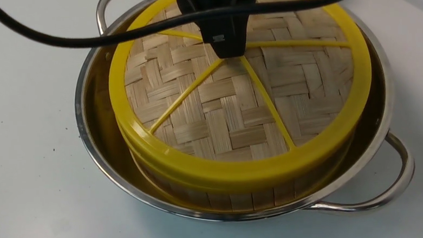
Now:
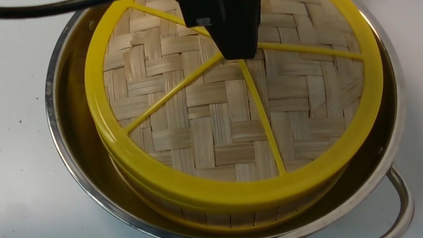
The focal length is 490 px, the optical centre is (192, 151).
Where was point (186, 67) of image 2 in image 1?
[196, 70]
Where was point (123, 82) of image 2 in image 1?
[143, 91]
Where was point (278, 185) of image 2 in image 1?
[290, 157]
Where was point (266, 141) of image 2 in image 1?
[274, 122]
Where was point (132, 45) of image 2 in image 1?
[147, 59]
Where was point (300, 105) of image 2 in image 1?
[300, 89]
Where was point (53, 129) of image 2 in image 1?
[85, 141]
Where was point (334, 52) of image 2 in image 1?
[323, 43]
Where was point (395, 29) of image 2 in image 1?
[377, 26]
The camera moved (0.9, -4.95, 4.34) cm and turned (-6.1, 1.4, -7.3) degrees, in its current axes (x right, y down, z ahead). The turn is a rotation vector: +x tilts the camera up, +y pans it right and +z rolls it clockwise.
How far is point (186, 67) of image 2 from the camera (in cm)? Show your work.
Same point in image 1: (196, 70)
Lens distortion: small
Without the rotation = (196, 70) rotated by (6.1, -1.4, 7.3) degrees = (198, 16)
Parallax in y = 16 - 67 = -51 px
Pixels from centre = 16 - 151 = -135 px
Depth = (focal length * move down - pixels from centre * move ahead) / parallax = (490 * (-4.95) - (-135) * 4.34) / (-51) = (-2425.5 - (-585.9)) / (-51) = -1839.6 / (-51) = 36.1 cm
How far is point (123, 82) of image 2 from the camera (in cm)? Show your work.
Same point in image 1: (143, 91)
Lens distortion: small
Without the rotation = (143, 91) rotated by (6.1, -1.4, 7.3) degrees = (141, 30)
Parallax in y = 30 - 82 = -52 px
Pixels from centre = 30 - 151 = -121 px
Depth = (focal length * move down - pixels from centre * move ahead) / parallax = (490 * (-4.95) - (-121) * 4.34) / (-52) = (-2425.5 - (-525.14)) / (-52) = -1900.36 / (-52) = 36.5 cm
